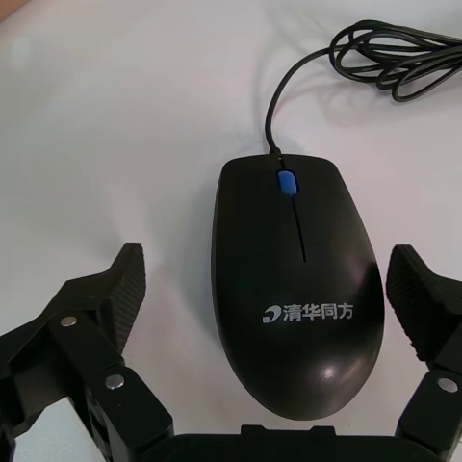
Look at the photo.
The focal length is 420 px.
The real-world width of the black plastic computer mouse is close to 6.0 centimetres.
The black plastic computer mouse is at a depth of 14.4 centimetres.
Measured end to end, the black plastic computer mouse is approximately 10.4 centimetres.
